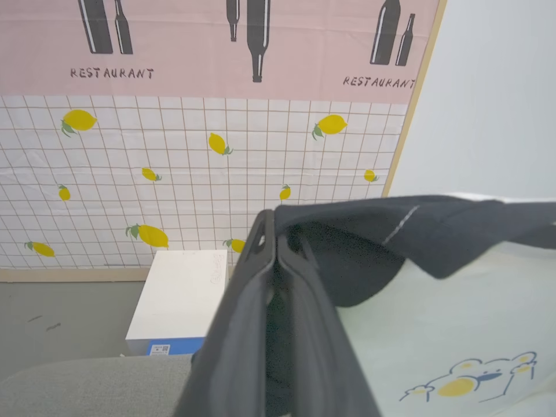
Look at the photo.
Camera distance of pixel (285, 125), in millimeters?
Approx. 680 millimetres.
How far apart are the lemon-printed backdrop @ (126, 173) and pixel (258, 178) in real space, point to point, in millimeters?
Approx. 335 millimetres.
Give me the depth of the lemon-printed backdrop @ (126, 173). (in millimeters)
Approx. 693 millimetres.
